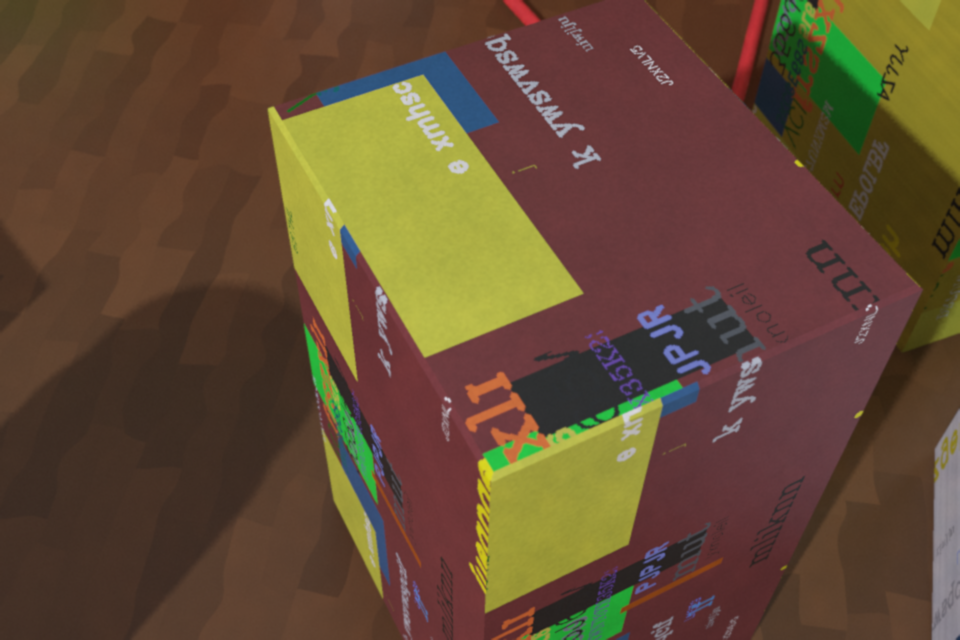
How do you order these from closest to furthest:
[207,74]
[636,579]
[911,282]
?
[911,282]
[636,579]
[207,74]

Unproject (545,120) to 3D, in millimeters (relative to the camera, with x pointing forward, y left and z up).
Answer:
(188, -10, 32)

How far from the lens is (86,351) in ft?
1.046

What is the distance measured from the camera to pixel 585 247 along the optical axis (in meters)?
0.171

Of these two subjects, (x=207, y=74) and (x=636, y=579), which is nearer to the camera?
(x=636, y=579)

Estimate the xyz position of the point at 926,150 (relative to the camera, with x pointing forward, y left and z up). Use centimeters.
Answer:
(28.7, -10.9, 4.1)

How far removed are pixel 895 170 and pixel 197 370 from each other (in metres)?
0.190

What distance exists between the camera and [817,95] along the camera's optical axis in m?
0.324

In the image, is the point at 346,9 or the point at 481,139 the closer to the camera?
the point at 481,139

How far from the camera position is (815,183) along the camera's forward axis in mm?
180

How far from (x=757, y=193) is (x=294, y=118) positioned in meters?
0.074

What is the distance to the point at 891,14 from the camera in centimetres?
28.5

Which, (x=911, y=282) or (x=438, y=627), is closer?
(x=911, y=282)

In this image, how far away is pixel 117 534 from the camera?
0.285 meters

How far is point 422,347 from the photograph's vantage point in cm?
16.0

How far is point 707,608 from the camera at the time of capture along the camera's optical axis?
0.766 ft

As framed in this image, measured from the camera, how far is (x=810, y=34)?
319 mm

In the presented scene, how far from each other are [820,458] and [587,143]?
68mm

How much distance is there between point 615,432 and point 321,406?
112 mm

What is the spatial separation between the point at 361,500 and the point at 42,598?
8.5 cm

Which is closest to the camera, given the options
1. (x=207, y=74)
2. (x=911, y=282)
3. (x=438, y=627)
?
(x=911, y=282)

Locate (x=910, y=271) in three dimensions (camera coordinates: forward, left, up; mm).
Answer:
(307, -113, 13)

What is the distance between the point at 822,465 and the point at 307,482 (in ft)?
0.454
